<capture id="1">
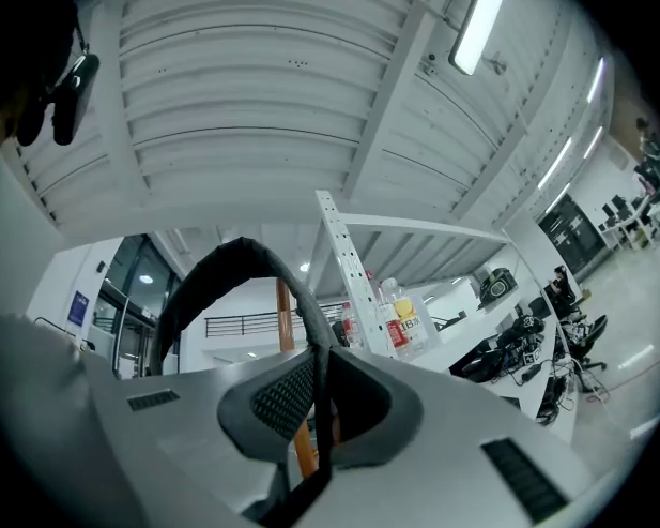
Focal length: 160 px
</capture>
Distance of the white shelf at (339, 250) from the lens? Approximately 390 mm.
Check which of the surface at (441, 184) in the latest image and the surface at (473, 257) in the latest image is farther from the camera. The surface at (441, 184) in the latest image.
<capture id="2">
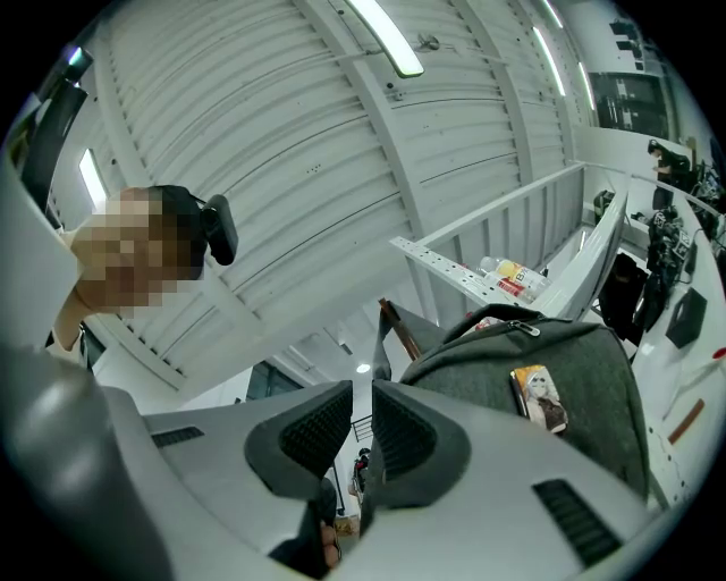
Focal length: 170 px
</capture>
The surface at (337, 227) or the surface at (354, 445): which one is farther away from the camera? The surface at (354, 445).
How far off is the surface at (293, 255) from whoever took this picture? Approximately 1436 mm.
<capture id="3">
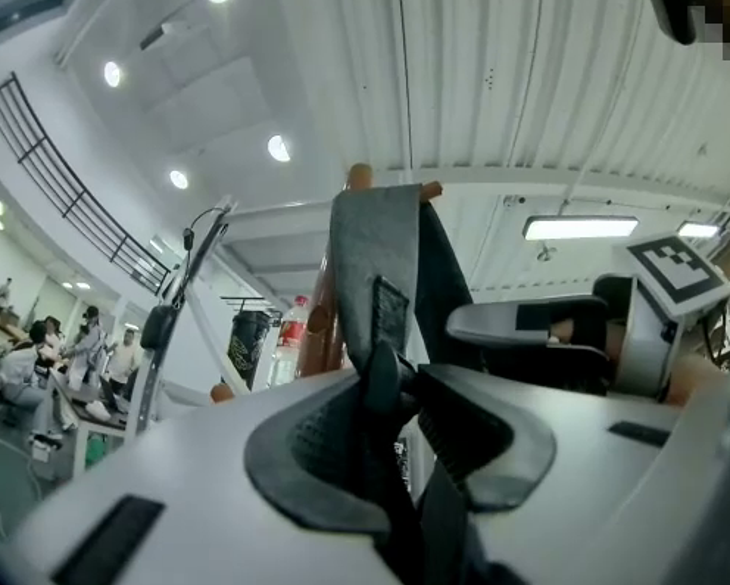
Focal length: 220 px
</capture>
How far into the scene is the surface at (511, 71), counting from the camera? Approximately 688 mm.
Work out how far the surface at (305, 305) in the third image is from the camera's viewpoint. Approximately 525 mm.
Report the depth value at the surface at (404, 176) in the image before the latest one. Approximately 1227 mm.
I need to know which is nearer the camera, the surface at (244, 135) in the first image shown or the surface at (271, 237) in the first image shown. The surface at (244, 135) in the first image shown.
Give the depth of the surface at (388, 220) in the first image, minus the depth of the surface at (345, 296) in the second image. -954 mm.
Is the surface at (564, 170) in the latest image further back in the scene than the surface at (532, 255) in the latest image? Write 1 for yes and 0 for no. 0
